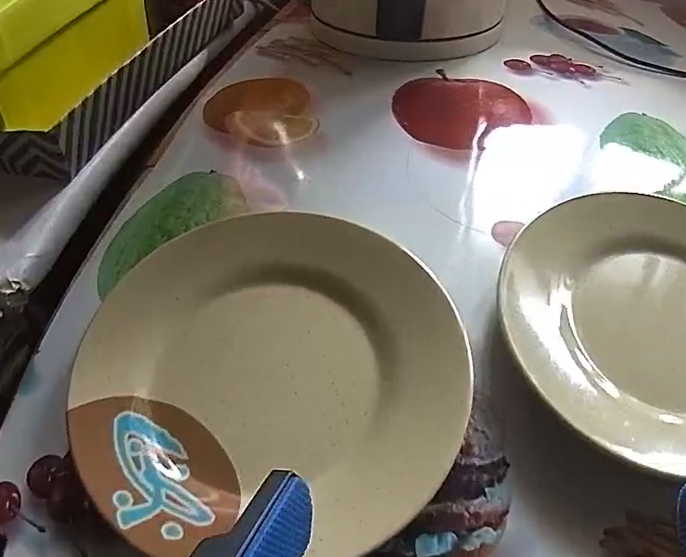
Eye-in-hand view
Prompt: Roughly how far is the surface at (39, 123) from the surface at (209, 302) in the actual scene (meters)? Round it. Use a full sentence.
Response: The actual distance between the surface at (39, 123) and the surface at (209, 302) is close to 0.20 meters.

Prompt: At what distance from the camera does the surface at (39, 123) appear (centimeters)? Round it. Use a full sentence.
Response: The surface at (39, 123) lies at roughly 32 centimeters from the camera.

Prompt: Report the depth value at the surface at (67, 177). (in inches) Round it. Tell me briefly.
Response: The surface at (67, 177) is at a depth of 12 inches.

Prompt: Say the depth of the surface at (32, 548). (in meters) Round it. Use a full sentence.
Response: From the lens, the surface at (32, 548) is about 0.17 meters away.

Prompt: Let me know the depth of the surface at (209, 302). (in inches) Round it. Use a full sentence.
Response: The distance from the camera to the surface at (209, 302) is 9 inches.

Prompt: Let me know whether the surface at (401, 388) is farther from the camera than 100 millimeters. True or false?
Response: true

